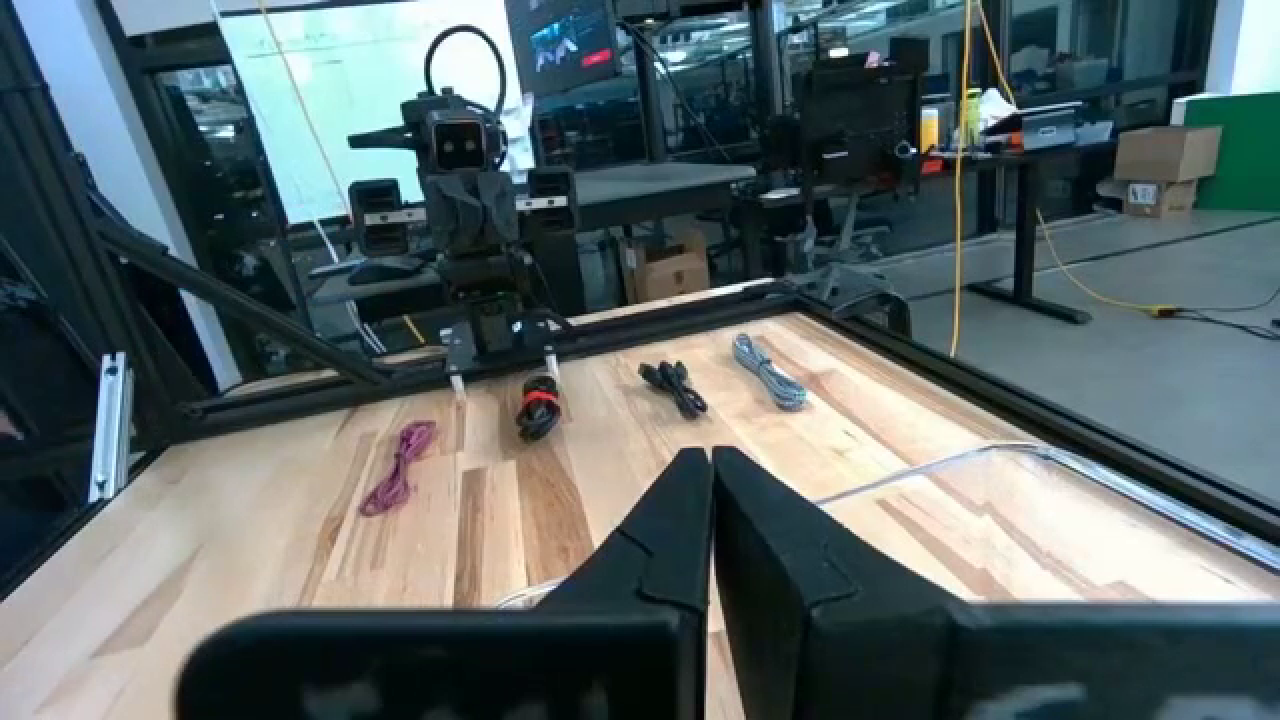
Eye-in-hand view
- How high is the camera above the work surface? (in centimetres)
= 25.1
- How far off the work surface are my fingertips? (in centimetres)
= 19.3
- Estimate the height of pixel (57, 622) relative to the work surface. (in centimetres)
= 0.0
